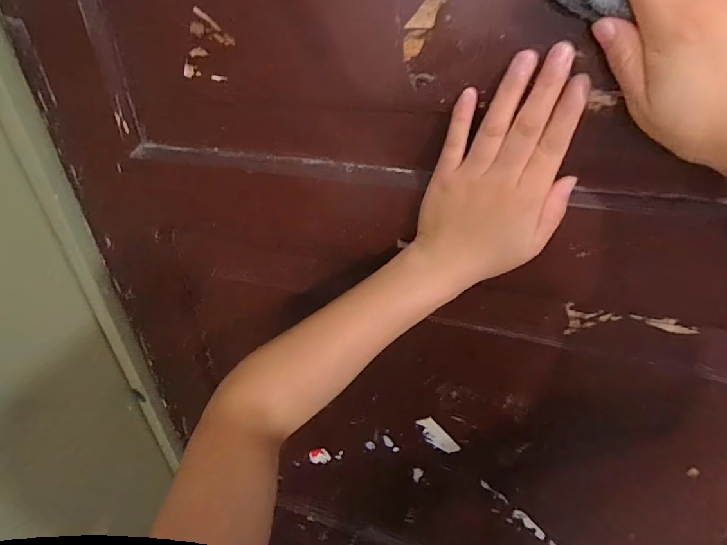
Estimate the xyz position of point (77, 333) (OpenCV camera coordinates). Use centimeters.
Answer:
(-45.7, 9.8, 63.7)

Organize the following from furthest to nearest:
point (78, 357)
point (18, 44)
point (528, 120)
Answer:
1. point (78, 357)
2. point (18, 44)
3. point (528, 120)

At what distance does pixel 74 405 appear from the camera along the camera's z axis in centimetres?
66.6

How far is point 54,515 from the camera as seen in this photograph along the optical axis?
0.65 metres

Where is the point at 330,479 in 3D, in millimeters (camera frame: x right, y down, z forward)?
(-63, 387, 783)

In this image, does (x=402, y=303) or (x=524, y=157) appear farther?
(x=402, y=303)

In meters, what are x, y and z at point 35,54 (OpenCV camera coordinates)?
(-0.376, -0.249, 0.453)

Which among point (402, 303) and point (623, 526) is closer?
point (402, 303)

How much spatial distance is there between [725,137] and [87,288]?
0.74 meters

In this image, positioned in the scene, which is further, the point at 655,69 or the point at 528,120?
the point at 528,120

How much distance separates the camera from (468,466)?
2.747 feet

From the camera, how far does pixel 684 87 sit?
0.722ft

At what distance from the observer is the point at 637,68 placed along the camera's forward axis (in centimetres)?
23.2

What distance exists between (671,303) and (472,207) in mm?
433

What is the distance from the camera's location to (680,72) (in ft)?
0.72

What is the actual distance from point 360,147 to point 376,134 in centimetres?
3.0

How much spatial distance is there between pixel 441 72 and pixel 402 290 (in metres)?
0.15

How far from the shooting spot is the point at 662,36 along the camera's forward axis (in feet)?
0.72

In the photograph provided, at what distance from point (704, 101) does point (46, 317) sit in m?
0.76

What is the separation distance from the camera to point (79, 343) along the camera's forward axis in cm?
64.4

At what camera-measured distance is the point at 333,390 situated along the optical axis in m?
0.34

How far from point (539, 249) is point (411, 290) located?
0.09m

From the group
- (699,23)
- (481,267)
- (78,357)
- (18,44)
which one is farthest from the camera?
(78,357)
